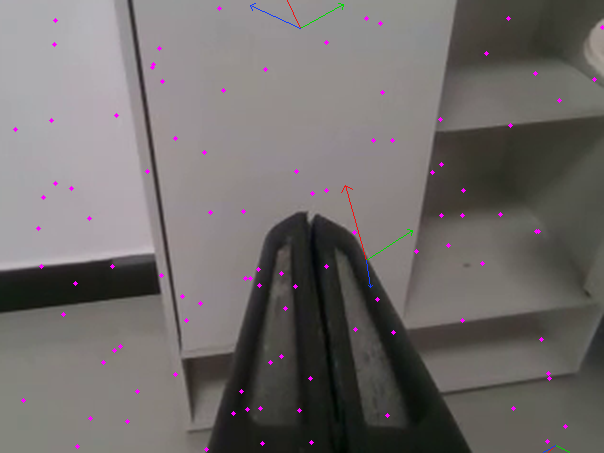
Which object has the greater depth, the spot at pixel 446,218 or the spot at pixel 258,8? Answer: The spot at pixel 446,218.
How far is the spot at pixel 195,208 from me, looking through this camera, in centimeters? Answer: 58.0 centimeters.
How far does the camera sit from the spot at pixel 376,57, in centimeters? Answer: 54.6 centimeters.
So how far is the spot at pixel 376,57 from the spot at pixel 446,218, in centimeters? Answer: 40.9 centimeters.
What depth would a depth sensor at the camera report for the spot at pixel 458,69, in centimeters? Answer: 79.7 centimeters.
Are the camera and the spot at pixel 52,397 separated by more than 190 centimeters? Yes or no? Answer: No.
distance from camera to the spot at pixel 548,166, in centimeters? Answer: 87.3 centimeters.
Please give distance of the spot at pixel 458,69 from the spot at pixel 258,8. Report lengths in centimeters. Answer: 37.8 centimeters.
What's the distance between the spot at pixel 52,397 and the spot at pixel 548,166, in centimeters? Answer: 74.4 centimeters.
